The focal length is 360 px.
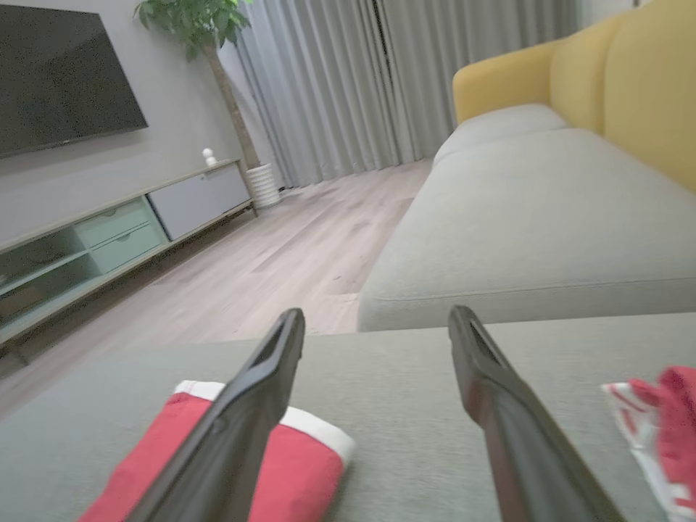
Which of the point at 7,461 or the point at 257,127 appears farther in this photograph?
the point at 257,127

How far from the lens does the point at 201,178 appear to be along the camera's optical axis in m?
2.61

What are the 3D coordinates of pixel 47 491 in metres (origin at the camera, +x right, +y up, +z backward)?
(-0.261, -0.199, -0.299)

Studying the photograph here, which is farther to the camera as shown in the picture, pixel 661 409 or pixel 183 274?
pixel 183 274

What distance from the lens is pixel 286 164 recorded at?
3960 millimetres

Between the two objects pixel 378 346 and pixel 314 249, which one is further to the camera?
pixel 314 249

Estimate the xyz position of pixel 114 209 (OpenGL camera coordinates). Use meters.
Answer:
(-1.270, 0.275, -2.040)

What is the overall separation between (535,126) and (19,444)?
5.521 ft

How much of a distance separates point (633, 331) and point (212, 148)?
11.199 feet

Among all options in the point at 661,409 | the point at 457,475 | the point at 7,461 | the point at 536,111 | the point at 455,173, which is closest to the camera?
the point at 661,409

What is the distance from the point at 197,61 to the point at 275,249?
211.0 centimetres

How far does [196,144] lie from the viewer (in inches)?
120.93

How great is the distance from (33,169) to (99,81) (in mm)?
697

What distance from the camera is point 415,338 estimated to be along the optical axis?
1.187ft

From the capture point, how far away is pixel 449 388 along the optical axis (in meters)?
0.27

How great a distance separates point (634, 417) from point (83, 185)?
2.75 metres

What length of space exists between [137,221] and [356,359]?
219.1 centimetres

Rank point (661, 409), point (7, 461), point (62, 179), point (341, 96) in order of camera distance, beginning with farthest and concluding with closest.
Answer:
1. point (341, 96)
2. point (62, 179)
3. point (7, 461)
4. point (661, 409)

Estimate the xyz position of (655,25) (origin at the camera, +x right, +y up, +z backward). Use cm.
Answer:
(70.4, 54.5, -78.1)

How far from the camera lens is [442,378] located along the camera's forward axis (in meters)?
0.28

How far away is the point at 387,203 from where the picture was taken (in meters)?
2.37

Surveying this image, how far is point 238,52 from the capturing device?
144.35 inches

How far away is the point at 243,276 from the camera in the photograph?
1835 millimetres
